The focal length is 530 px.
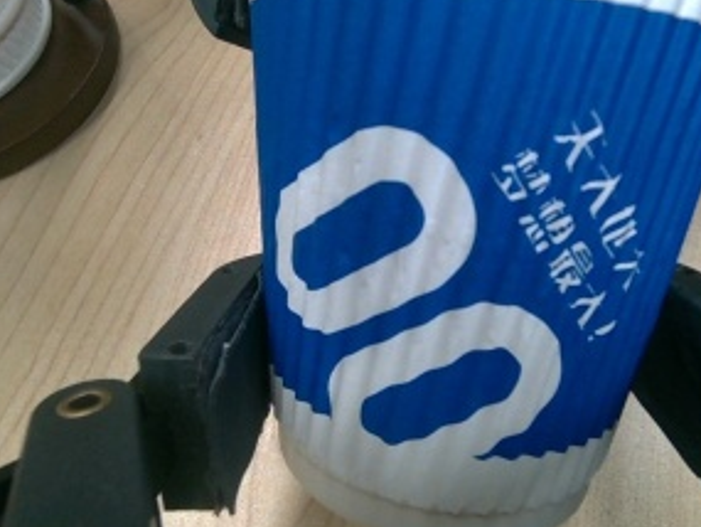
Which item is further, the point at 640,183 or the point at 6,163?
the point at 6,163

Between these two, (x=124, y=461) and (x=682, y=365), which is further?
(x=682, y=365)

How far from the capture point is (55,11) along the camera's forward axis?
7.28 inches

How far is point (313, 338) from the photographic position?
0.216ft

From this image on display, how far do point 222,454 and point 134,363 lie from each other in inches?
3.61

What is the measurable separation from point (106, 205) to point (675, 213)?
0.16m

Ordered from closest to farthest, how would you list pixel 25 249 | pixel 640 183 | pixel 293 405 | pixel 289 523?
pixel 640 183, pixel 293 405, pixel 289 523, pixel 25 249

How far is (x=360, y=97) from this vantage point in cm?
5.2

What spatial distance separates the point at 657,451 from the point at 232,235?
0.14m

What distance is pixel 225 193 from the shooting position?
17.1cm

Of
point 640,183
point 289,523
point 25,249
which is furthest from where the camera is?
point 25,249

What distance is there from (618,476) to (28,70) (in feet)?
0.69

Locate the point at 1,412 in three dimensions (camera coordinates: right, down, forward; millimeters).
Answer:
(-91, 39, 146)

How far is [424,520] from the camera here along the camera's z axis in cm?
6.9

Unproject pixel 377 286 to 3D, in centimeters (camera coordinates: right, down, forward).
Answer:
(0.3, 0.3, 5.9)

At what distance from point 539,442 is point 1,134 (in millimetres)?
175

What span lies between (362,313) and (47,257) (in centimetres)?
13.6

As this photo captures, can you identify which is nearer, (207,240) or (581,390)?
(581,390)

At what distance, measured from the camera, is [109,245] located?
165 mm

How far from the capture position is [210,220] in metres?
0.17

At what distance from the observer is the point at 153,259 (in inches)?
6.40

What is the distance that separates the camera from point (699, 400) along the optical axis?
7.0cm

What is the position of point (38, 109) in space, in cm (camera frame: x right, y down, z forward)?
(-9.6, -4.8, 17.1)
